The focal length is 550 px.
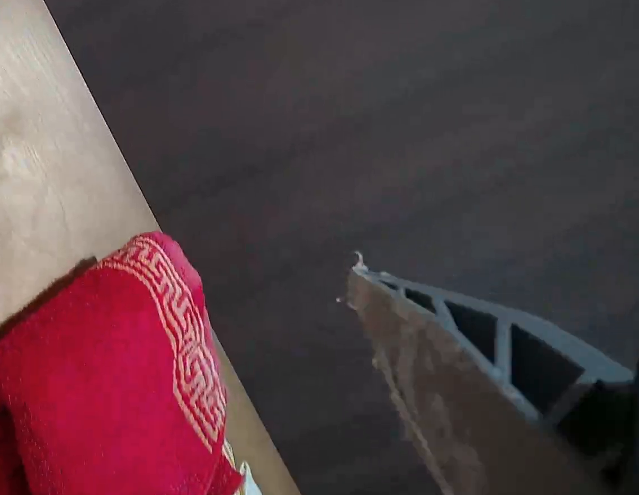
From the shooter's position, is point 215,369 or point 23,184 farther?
point 215,369

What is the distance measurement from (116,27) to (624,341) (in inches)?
49.23

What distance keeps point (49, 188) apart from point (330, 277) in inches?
33.88

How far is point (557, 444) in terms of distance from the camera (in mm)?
71

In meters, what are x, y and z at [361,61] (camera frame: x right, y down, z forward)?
(0.090, -0.337, 1.012)

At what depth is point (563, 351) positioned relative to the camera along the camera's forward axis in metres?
0.09

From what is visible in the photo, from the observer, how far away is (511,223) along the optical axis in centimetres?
115.6

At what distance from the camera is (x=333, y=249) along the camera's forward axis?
1153 millimetres

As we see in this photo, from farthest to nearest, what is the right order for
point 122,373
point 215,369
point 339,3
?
point 339,3 → point 215,369 → point 122,373

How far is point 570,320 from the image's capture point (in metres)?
1.25

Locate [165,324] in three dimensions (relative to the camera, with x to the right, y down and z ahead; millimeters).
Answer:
(-84, 47, 312)

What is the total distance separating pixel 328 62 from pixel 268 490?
28.57 inches

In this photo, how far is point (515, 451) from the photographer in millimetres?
79

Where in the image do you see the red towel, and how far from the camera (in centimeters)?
(103, 414), 24.5 centimeters

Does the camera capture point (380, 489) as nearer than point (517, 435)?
No

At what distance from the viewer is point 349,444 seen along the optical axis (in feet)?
4.38

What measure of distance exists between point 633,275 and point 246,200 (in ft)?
2.67

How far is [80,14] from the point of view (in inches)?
35.65
